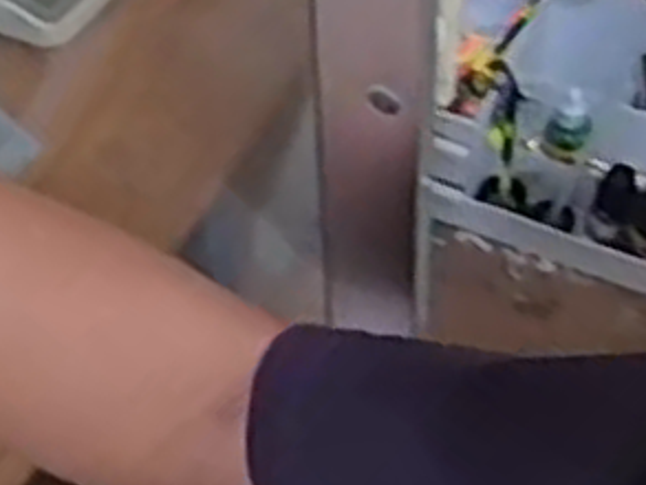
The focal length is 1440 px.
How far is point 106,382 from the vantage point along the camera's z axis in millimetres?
399

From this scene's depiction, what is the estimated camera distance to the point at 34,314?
1.277 feet

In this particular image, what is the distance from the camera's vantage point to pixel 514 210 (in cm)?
90.6

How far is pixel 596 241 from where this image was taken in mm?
879

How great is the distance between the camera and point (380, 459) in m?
0.371

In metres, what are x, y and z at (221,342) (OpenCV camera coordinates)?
(-0.029, 0.028, 0.407)

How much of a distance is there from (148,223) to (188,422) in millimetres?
506

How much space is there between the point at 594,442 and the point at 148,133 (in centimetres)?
57.7

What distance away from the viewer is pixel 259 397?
0.397 metres

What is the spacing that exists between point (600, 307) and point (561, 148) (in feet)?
0.327

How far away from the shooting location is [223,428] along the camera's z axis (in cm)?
40.7

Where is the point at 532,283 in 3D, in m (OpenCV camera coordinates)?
(0.128, 0.025, 0.894)

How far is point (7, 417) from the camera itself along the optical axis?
1.304ft

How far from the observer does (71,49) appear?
0.874 m

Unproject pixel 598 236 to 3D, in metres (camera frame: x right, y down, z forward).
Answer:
(0.165, -0.003, 0.877)

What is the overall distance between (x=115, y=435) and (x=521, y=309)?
51.6 centimetres
